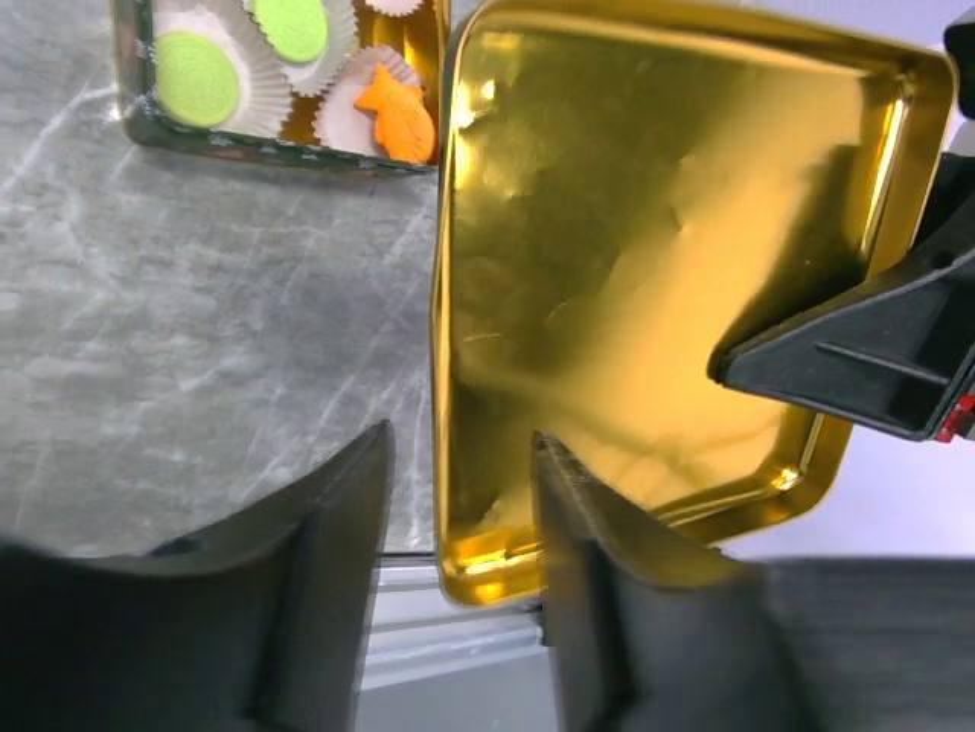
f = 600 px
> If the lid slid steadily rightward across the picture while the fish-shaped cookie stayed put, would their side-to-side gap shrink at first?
No.
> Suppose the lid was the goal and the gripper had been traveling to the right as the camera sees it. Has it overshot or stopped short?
Stopped short.
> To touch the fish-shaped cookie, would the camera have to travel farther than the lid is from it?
Yes.
